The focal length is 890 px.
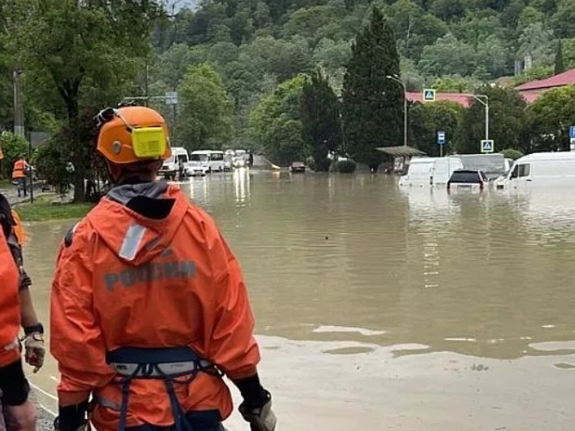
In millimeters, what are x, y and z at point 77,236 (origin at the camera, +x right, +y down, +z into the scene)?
(-747, 73, 3170)

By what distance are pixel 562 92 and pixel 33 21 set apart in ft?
183

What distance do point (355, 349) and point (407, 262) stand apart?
6804mm

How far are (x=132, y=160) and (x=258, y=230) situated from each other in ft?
62.7

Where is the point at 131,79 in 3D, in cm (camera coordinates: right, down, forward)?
(-532, -463, 3041)

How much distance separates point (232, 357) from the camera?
3.19m

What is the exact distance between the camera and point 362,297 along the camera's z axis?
1238 cm

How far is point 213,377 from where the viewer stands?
3.23 meters

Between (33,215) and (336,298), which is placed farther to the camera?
(33,215)

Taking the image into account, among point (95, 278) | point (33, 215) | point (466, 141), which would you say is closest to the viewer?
point (95, 278)

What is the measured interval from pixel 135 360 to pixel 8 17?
30.4 metres

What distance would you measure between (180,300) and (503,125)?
69.8 m

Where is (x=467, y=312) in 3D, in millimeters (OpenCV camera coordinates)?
(2245, 1211, 11139)

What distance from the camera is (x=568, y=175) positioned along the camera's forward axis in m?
42.8

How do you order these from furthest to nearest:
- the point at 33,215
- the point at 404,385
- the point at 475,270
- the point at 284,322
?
the point at 33,215
the point at 475,270
the point at 284,322
the point at 404,385

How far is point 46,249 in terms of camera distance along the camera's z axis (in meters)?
19.0

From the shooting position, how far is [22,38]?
93.7 feet

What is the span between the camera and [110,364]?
124 inches

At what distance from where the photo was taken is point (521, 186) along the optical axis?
41831mm

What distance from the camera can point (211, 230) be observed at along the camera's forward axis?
326cm

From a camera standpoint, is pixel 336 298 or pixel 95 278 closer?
pixel 95 278

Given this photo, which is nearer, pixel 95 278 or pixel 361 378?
pixel 95 278

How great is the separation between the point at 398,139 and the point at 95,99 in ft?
168
